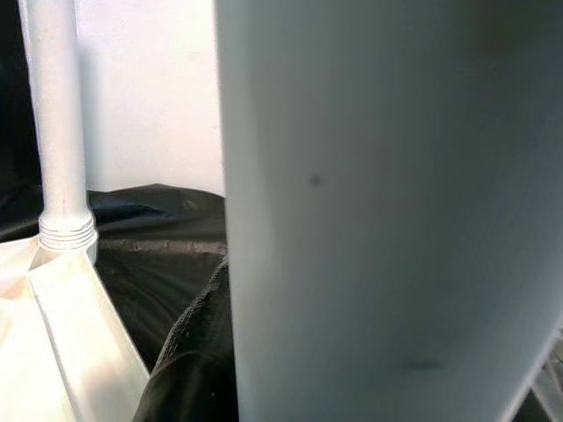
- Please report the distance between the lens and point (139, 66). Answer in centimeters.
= 43.4
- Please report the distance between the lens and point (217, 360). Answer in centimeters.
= 6.5
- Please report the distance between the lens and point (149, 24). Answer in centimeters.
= 41.5
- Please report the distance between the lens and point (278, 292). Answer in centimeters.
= 6.4
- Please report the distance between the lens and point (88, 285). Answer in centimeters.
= 38.2
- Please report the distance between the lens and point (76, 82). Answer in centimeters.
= 41.6
